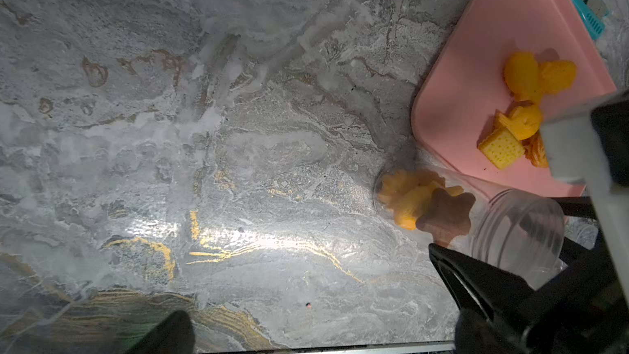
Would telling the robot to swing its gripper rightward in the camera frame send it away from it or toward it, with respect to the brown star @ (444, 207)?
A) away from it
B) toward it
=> B)
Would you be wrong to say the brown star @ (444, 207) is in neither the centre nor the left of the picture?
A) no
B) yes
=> A)
